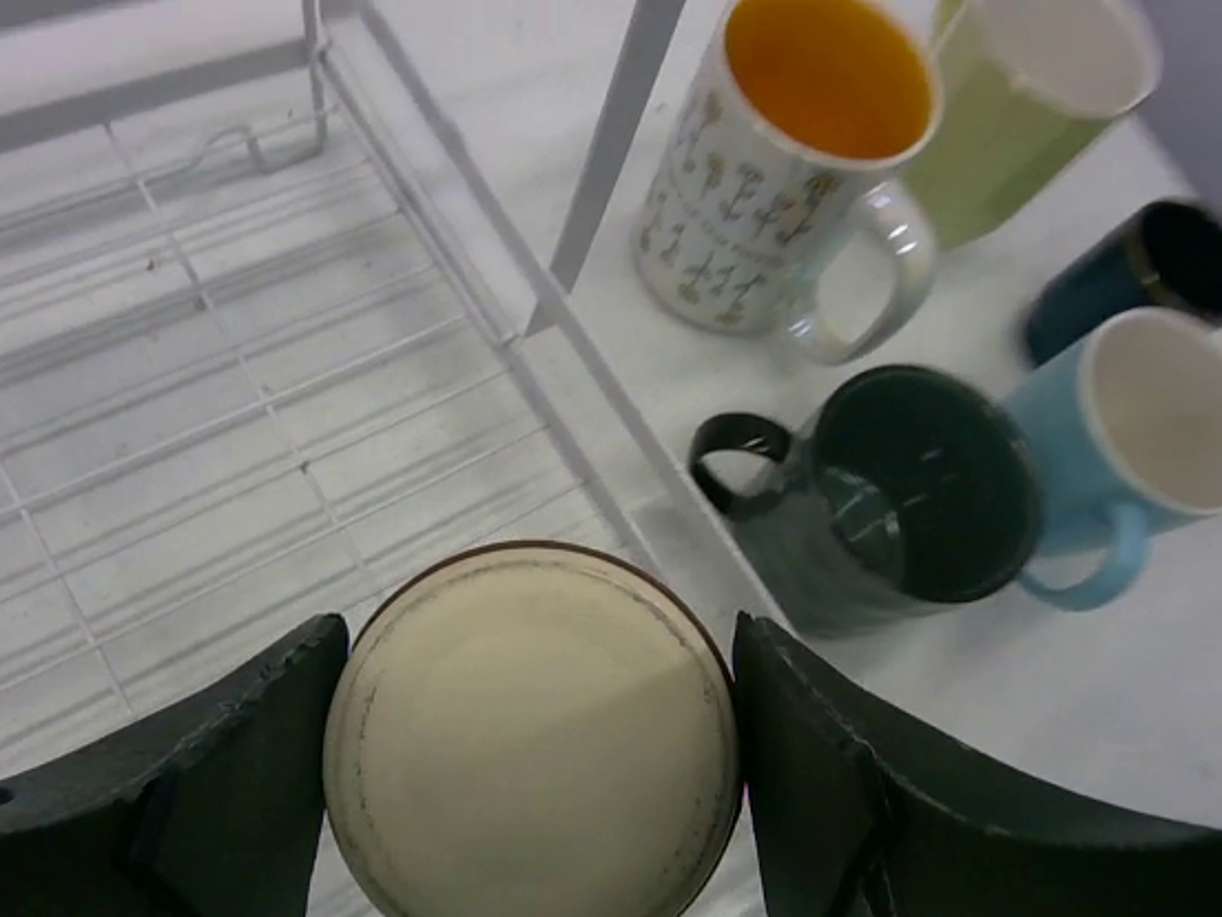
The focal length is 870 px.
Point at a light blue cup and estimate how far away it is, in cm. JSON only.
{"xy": [1143, 421], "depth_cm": 33.1}
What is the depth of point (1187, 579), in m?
0.42
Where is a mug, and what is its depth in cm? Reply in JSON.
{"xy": [815, 94], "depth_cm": 34.3}
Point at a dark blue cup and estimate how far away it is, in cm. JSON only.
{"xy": [1174, 255], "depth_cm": 39.0}
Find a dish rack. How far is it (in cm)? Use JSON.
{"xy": [200, 382], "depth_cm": 34.7}
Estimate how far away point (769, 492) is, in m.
0.32
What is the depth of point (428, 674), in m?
0.12
